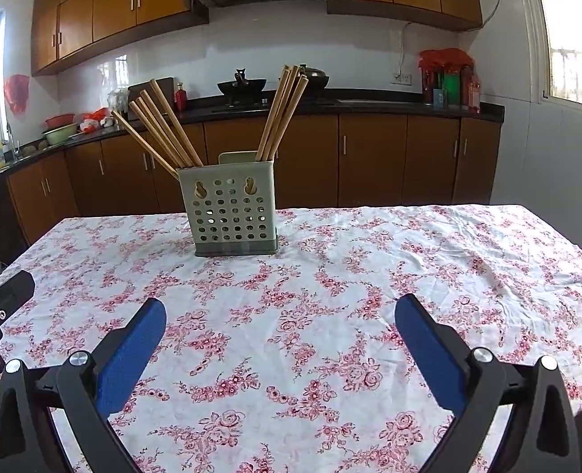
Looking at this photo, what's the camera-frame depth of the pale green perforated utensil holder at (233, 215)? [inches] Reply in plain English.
Along the camera's viewing axis, the pale green perforated utensil holder at (233, 215) is 15 in out.

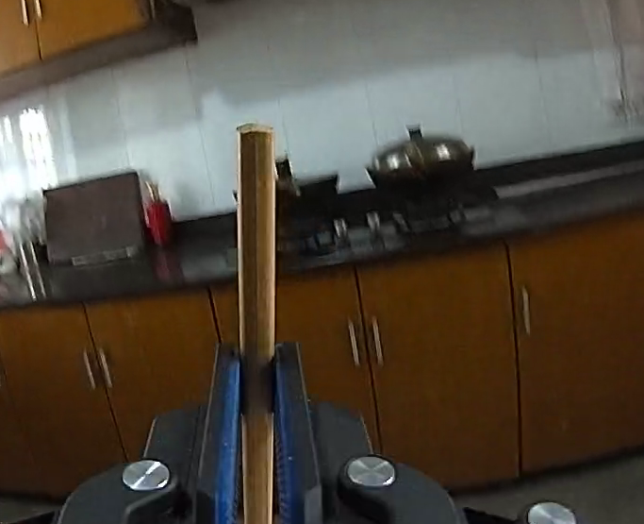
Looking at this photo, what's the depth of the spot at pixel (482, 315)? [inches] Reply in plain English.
Along the camera's viewing axis, the spot at pixel (482, 315) is 55 in out.

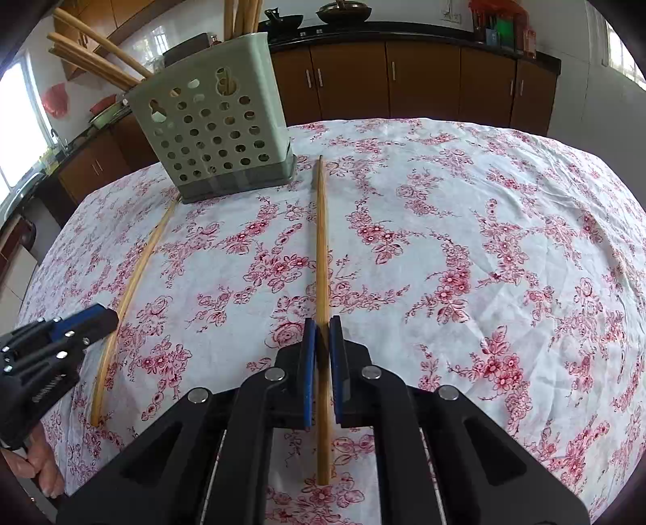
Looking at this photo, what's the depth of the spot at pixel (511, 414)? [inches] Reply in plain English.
Along the camera's viewing axis, the spot at pixel (511, 414) is 3 in out.

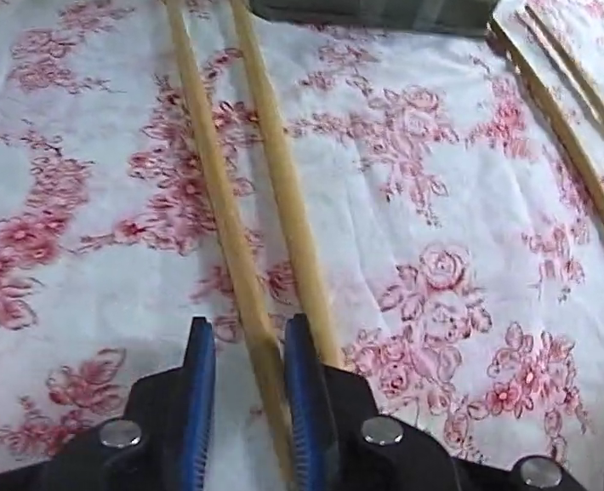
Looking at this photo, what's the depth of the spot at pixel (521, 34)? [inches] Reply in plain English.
Along the camera's viewing axis, the spot at pixel (521, 34) is 11 in out.

